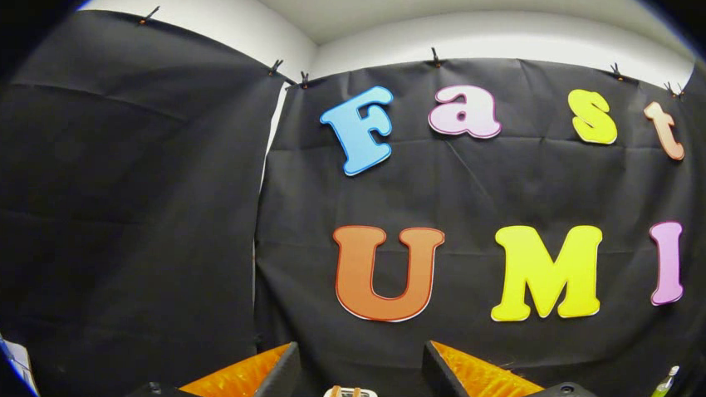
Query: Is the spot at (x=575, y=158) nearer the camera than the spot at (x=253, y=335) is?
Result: Yes
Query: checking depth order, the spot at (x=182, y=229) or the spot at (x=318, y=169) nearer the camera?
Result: The spot at (x=182, y=229)
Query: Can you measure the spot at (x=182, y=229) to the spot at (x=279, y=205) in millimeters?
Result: 313 millimetres
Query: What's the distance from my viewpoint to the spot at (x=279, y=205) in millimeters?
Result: 806 millimetres
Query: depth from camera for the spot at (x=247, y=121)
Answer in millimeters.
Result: 828 millimetres
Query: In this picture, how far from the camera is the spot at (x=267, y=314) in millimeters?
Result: 698 millimetres
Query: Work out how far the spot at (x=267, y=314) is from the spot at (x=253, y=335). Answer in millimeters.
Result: 95 millimetres
